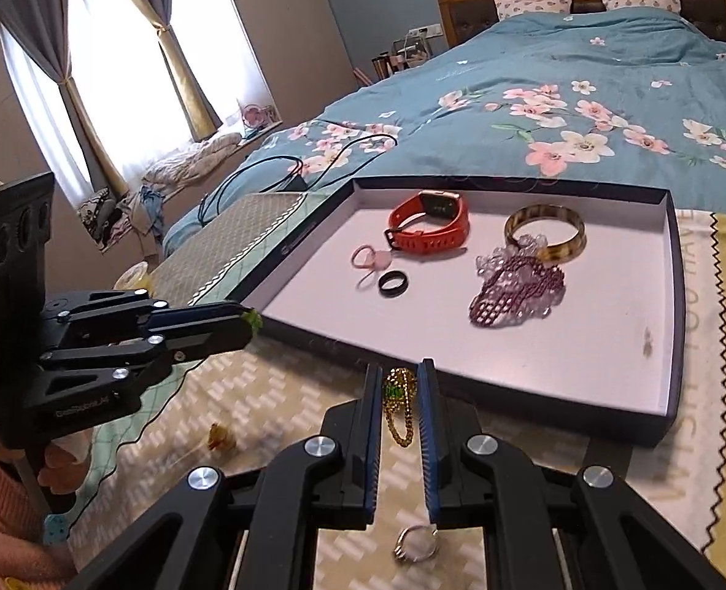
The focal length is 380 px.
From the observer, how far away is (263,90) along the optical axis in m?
2.241

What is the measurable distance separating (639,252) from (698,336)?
80 millimetres

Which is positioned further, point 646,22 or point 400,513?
point 646,22

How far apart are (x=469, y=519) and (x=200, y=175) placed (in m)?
2.321

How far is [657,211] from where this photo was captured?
0.210m

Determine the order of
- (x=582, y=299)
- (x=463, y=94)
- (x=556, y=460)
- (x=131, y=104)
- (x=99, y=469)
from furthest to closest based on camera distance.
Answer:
(x=131, y=104) > (x=463, y=94) > (x=99, y=469) > (x=582, y=299) > (x=556, y=460)

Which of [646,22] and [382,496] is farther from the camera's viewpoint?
[646,22]

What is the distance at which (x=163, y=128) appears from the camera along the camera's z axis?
84.40 inches

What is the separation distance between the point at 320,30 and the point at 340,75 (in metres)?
0.418

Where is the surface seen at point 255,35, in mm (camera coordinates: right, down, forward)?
(-757, -1699, 2002)

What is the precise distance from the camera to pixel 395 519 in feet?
0.502

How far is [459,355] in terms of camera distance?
21.0cm

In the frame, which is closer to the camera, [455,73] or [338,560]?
[338,560]

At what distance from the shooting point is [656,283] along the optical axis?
0.187 metres

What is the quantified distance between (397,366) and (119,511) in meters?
0.230

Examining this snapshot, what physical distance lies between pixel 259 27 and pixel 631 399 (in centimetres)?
274.2

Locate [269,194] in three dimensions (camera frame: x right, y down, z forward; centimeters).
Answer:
(-13.4, -14.1, 51.3)

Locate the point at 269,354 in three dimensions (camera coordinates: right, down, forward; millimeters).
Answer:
(-69, 44, 270)

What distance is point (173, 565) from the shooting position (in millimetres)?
46

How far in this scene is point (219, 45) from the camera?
6.937ft

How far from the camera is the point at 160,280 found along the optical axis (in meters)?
0.442

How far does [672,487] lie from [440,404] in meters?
0.127

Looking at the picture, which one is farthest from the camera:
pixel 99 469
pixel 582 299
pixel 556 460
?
pixel 99 469
